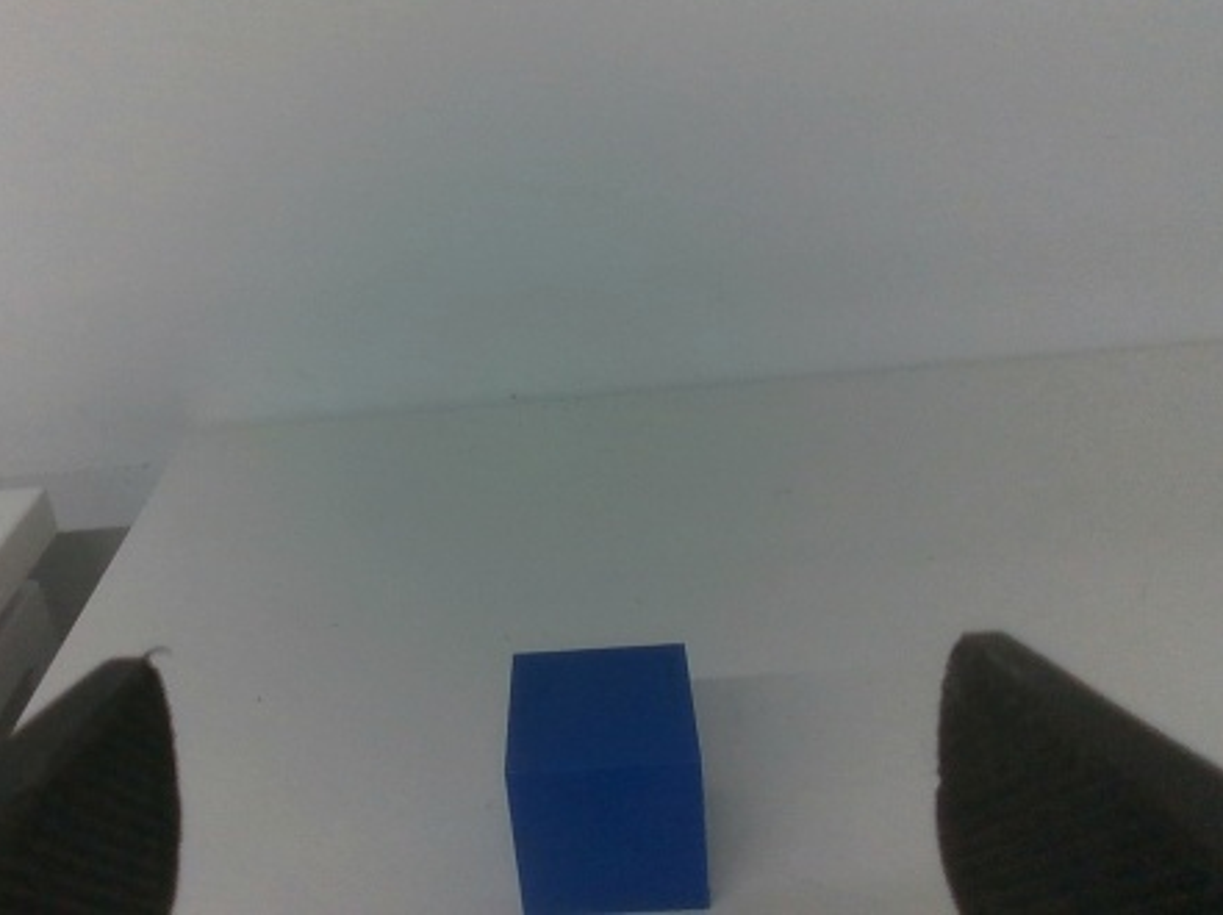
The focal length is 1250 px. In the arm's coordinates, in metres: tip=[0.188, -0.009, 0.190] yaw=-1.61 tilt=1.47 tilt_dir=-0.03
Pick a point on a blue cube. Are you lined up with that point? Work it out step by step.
Blue cube: pixel (605, 774)
Going straight down, the gripper lands: below the picture
Gap right in the picture: about 0.010 m
Gap up in the picture: about 0.146 m
Picture right, in the arm's axes = (cos(yaw), sin(yaw)) = (cos(-1.61), sin(-1.61)) = (-0.039, -0.999)
Picture up, in the arm's axes = (-sin(yaw), cos(yaw)) = (0.999, -0.039)
Move = gap right * picture right + gap up * picture up = 0.010 * (-0.039, -0.999) + 0.146 * (0.999, -0.039) = (0.145, -0.016) m
Target = tip + move = (0.188, -0.009) + (0.145, -0.016) = (0.333, -0.025) m
Length of the move = sqrt(0.145^2 + (-0.016)^2) = 0.146 m
Lined up (within 0.02 m)? 0.146 >= 0.02, so no
